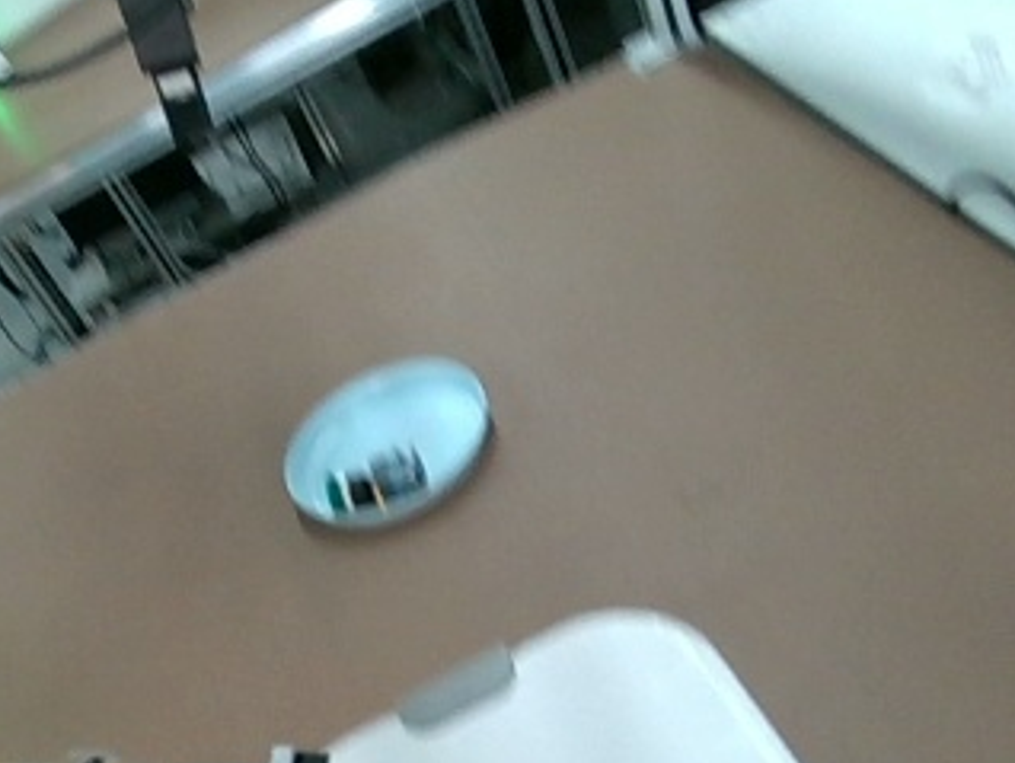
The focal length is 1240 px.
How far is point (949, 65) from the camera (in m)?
1.111
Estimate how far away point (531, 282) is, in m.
1.151
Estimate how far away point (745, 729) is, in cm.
54.6
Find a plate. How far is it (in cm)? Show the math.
Pixel: (394, 442)
Edges: (292, 493), (486, 396)
Size in pixels = sqrt((486 - 292)^2 + (493 - 396)^2) = 217 px
Actual size ≈ 18.3 cm
Depth = focal length * actual size / size in pixels = 1240 * 18.3 / 217 = 104.6 cm
